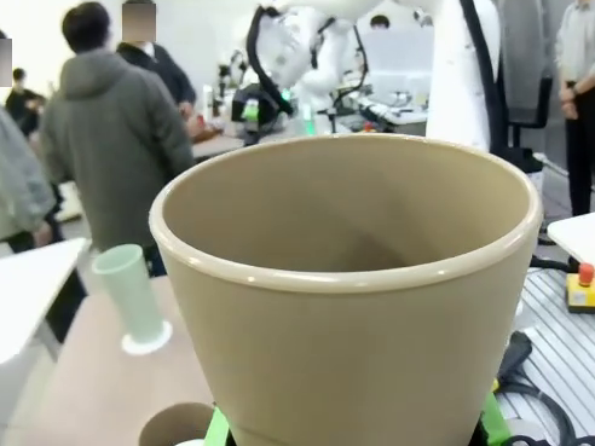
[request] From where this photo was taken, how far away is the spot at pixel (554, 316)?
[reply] I'd estimate 0.648 metres.
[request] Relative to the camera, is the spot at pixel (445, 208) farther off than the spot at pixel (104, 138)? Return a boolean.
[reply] false
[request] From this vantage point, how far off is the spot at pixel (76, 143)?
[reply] Looks like 1.245 metres.
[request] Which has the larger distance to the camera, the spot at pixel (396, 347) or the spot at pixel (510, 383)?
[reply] My answer is the spot at pixel (510, 383).
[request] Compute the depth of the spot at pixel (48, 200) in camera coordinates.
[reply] That's 1.606 metres.
